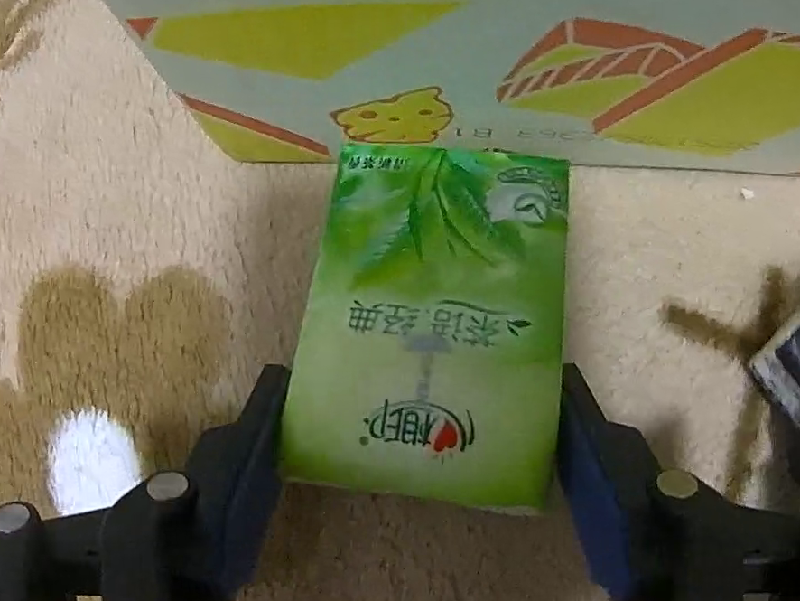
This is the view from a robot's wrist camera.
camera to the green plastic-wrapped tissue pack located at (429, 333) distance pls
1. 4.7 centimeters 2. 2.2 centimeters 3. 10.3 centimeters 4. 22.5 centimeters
3.
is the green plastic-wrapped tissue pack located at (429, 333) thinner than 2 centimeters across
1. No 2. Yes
1.
